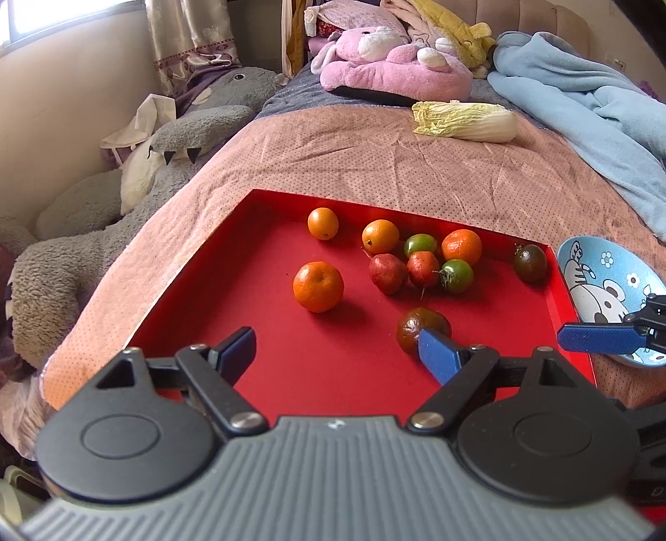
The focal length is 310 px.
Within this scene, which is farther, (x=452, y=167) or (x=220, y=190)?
(x=452, y=167)

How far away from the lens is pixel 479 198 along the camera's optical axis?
0.383 m

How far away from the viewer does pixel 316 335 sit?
0.755 ft

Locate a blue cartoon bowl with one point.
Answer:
[603,283]

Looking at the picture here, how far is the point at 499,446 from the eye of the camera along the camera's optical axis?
0.149ft

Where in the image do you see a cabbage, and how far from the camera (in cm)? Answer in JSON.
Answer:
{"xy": [464, 121], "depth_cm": 49.5}

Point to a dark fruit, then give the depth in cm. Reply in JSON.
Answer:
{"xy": [413, 323], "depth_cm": 20.3}

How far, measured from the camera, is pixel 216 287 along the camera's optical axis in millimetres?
256

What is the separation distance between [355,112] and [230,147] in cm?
25.2

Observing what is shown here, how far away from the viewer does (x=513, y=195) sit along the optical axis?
15.37 inches

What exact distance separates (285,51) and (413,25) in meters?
0.604

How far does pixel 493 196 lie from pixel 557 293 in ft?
0.645

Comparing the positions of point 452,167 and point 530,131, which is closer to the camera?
point 452,167

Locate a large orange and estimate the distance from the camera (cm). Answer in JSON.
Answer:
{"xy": [318, 286], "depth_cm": 22.7}

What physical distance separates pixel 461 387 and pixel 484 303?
21.0 centimetres

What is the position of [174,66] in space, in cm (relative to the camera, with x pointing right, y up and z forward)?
(-79.9, 93.3, 115.5)

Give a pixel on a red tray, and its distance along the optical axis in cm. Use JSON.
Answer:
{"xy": [233, 250], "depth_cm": 29.0}

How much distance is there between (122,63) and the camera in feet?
2.965

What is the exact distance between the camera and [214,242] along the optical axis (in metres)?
0.266

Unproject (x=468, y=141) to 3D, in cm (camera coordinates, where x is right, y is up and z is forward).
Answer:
(24.5, 21.5, 51.6)

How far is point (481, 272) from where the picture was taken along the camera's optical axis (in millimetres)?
287
